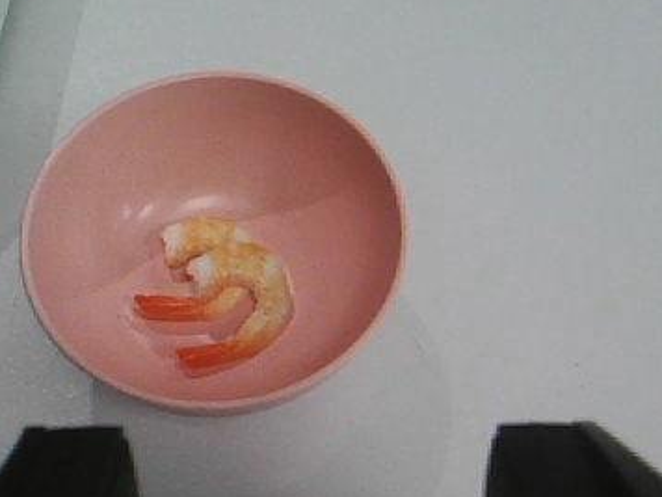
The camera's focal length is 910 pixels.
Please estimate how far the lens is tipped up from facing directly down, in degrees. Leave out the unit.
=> 28
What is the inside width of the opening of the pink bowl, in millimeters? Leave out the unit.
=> 127
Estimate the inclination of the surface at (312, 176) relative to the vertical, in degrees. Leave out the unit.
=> 36
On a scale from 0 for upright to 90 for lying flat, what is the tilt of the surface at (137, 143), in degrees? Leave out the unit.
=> 25
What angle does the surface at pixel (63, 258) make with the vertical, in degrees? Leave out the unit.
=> 22
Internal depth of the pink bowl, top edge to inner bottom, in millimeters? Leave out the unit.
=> 52
